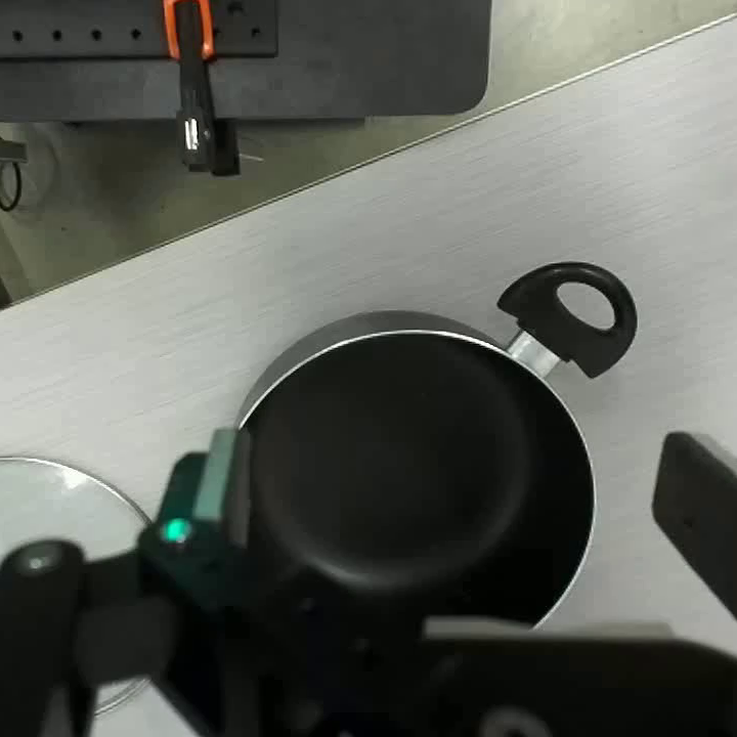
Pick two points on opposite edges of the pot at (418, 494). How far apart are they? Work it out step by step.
Physical size ≈ 22.6 cm
Edges: (252, 390), (589, 462)
Size in the image = √((589 - 252)² + (462 - 390)²) = 345 px
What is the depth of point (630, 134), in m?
0.533
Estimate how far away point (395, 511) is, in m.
0.602
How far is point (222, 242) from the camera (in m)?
0.561
